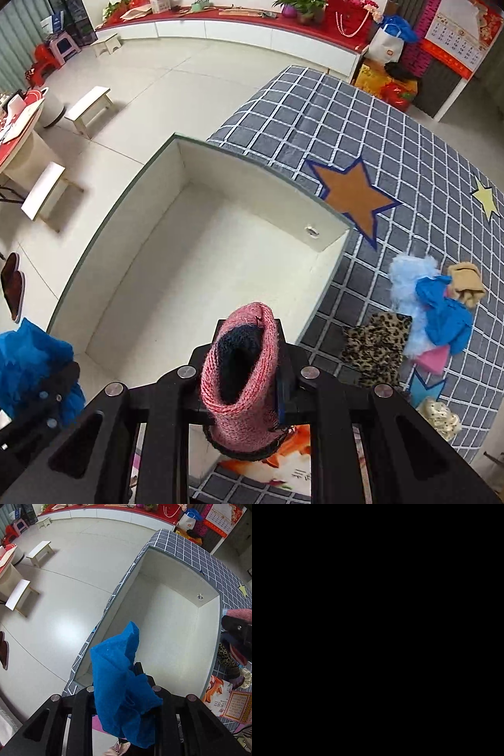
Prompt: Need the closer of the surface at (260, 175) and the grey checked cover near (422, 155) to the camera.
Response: surface at (260, 175)

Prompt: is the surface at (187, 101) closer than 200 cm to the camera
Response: yes

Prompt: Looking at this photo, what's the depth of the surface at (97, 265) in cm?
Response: 20.8

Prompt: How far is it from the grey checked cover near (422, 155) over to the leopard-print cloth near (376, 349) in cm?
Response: 38.2

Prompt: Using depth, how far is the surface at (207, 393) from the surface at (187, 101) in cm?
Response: 142.1

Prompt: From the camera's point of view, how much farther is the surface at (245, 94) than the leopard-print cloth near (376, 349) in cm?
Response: 89.5

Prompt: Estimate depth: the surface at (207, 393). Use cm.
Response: 6.4

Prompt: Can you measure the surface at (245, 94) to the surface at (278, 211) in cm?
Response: 119.7

